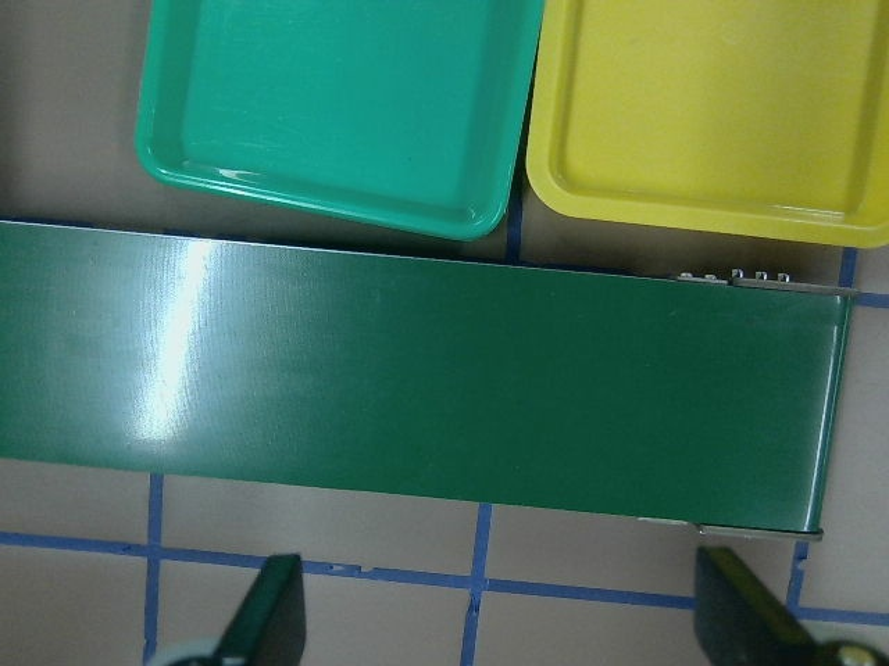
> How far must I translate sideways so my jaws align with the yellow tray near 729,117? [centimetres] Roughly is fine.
Right: 18 centimetres
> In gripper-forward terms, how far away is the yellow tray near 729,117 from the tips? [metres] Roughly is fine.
0.30 metres
